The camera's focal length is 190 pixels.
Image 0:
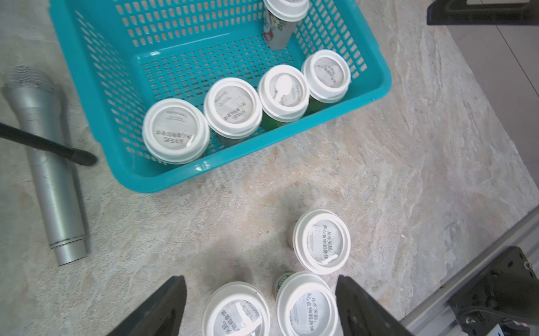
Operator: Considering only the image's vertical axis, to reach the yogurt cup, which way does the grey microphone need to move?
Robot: down
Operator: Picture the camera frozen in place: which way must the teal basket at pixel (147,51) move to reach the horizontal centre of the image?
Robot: right
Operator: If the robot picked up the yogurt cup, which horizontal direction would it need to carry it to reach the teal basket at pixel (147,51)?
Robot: left
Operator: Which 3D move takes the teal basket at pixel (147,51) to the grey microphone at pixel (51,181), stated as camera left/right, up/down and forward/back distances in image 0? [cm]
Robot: left by 6.5, down by 18.8, back by 7.7
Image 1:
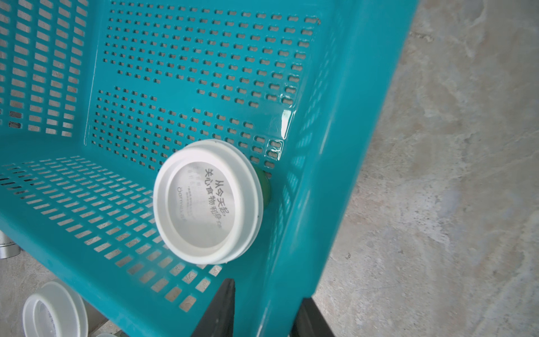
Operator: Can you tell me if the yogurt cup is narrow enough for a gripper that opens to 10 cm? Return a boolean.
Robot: True
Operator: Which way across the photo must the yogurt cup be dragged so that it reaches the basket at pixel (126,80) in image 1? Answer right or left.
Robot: left
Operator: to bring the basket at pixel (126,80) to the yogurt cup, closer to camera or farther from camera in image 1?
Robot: closer
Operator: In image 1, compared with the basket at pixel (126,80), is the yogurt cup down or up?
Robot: down
